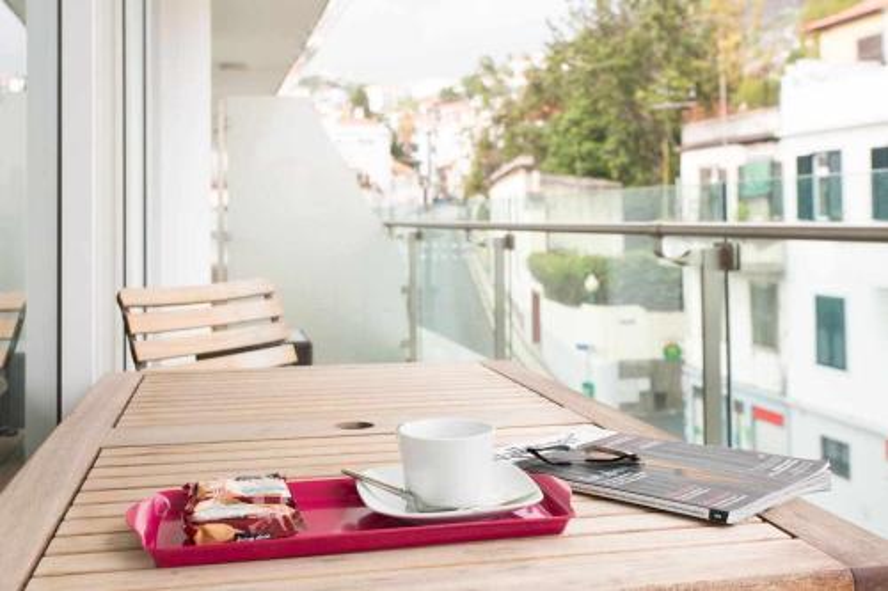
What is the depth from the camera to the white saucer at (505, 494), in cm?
72.3
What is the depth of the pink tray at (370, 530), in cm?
66.5
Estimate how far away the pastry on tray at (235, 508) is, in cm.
65.7
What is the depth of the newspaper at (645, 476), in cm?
80.3
